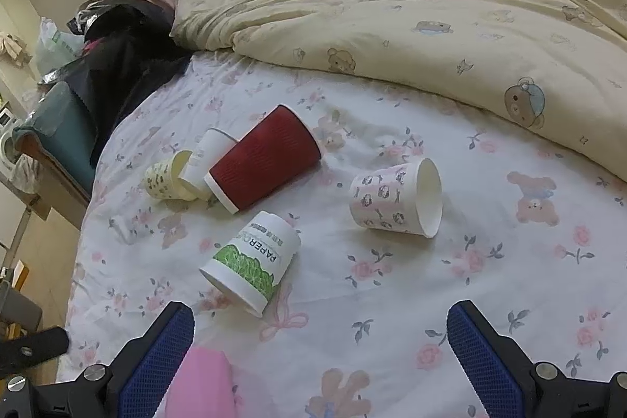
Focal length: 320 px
Q1. Is it correct to say that the pink cup near (200, 415) sits farther from the camera than the maroon ribbed paper cup near (279, 148)?
A1. no

Q2. Does nudging the small patterned paper cup near (401, 198) toward the right edge of the picture mean closing in on the pink cup near (200, 415) sideways?
A2. no

Q3. Which should a helper touch first if told to work through the objects from right to left in this photo, the small patterned paper cup near (401, 198) or the pink cup near (200, 415)?
A3. the small patterned paper cup

Q4. Suppose you skip the pink cup near (200, 415) except when it is nearer the camera than the maroon ribbed paper cup near (279, 148). Do you skip the pink cup near (200, 415)?
A4. no

